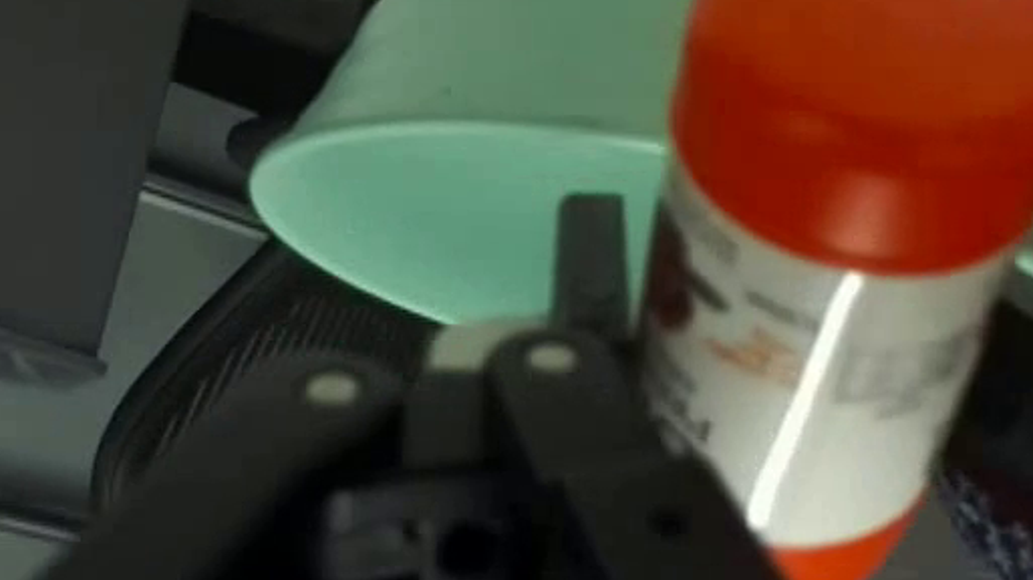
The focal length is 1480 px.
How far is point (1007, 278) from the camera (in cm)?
14.2
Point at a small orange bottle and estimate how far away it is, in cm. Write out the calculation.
Position in the image: (874, 95)
Edges: (667, 190), (985, 311)
Apparent size = √((985 − 667)² + (311 − 190)²) = 340 px
Physical size ≈ 3.1 cm
Depth = focal length × physical size ÷ apparent size = 1480 × 3.1 ÷ 340 = 13.5 cm
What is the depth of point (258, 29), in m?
2.607
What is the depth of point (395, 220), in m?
0.338
